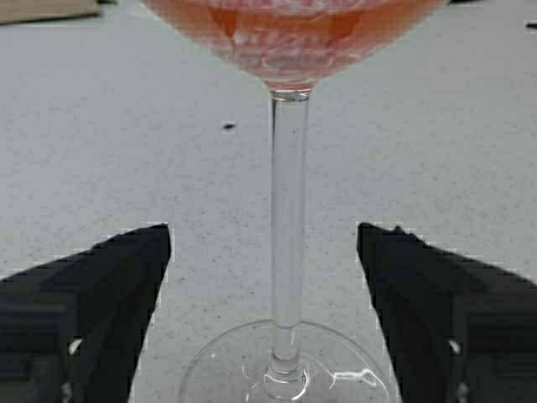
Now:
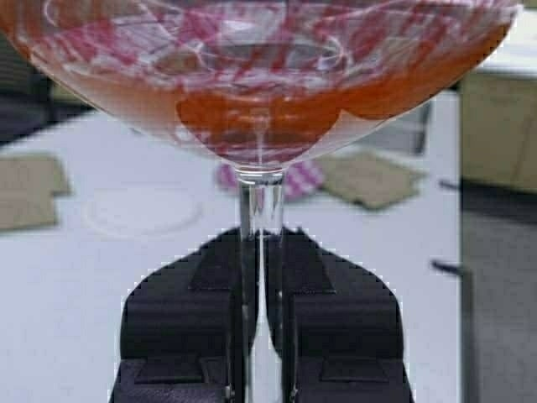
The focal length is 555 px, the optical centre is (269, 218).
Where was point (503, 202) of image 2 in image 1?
out of view
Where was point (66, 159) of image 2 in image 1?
out of view
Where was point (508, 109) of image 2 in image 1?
out of view
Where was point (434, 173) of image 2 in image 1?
out of view
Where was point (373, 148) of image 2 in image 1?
out of view
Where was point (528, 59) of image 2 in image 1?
out of view
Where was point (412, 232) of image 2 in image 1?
out of view
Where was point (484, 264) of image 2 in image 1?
out of view
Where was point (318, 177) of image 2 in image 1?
out of view
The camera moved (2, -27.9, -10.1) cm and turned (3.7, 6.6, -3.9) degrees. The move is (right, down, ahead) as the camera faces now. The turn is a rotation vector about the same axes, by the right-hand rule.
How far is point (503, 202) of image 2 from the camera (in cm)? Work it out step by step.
Match in image 1: out of view, so can't triangulate
Depth ≈ 320.4 cm
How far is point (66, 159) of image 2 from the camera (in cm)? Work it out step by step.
Match in image 1: out of view, so can't triangulate
Depth ≈ 111.7 cm
